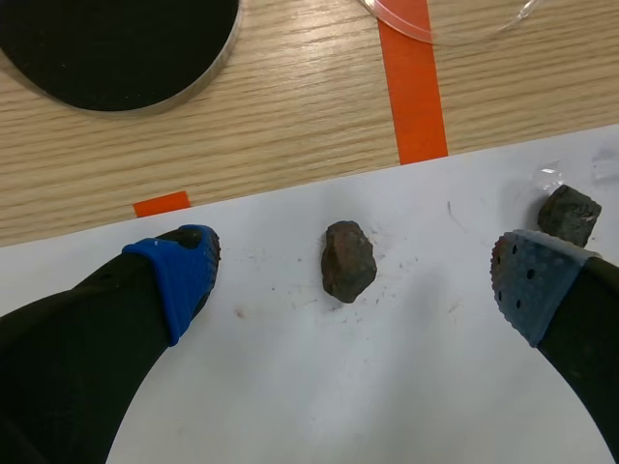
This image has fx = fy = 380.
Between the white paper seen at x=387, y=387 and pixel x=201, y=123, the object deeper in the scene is the white paper seen at x=387, y=387.
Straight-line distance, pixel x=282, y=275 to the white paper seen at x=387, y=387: 7 centimeters.
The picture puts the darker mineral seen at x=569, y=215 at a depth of 14 centimeters.
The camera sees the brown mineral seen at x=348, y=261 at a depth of 13 centimeters.
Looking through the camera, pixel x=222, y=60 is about 14 centimeters away.
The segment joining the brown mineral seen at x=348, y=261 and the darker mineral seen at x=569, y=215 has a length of 9 centimeters.
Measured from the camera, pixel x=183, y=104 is 14 centimeters away.
